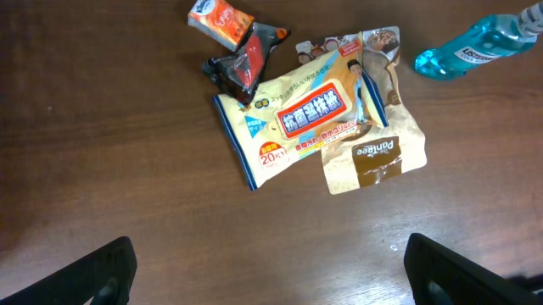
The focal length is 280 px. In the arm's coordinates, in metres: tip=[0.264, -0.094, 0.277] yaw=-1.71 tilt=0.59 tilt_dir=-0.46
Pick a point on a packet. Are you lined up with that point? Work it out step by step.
Packet: at (223, 22)
Spot straight below the gripper: (227, 197)
Offset right in the picture ≈ -0.013 m
Offset up in the picture ≈ 0.229 m
Picture right, in the arm's axes = (cos(yaw), sin(yaw)) = (cos(-1.71), sin(-1.71)) = (-0.139, -0.990)
Picture up, in the arm's axes = (-sin(yaw), cos(yaw)) = (0.990, -0.139)
Move = offset right × picture right + offset up × picture up = -0.013 × (-0.139, -0.990) + 0.229 × (0.990, -0.139) = (0.229, -0.019) m
New position = tip + move = (0.264, -0.094) + (0.229, -0.019) = (0.493, -0.113) m
Length of the move = √(0.229² + (-0.019)²) = 0.230 m
Lined up (within 0.02 m)? 0.230 ≥ 0.02, so no
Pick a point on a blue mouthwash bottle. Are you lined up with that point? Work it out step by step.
Blue mouthwash bottle: at (502, 36)
Spot straight below the gripper: (227, 197)
Offset right in the picture ≈ 0.309 m
Offset up in the picture ≈ 0.195 m
Picture right, in the arm's axes = (cos(yaw), sin(yaw)) = (cos(-1.71), sin(-1.71)) = (-0.139, -0.990)
Picture up, in the arm's axes = (-sin(yaw), cos(yaw)) = (0.990, -0.139)
Move = offset right × picture right + offset up × picture up = 0.309 × (-0.139, -0.990) + 0.195 × (0.990, -0.139) = (0.150, -0.333) m
New position = tip + move = (0.264, -0.094) + (0.150, -0.333) = (0.414, -0.427) m
Length of the move = √(0.150² + (-0.333)²) = 0.365 m
Lined up (within 0.02 m)? 0.365 ≥ 0.02, so no
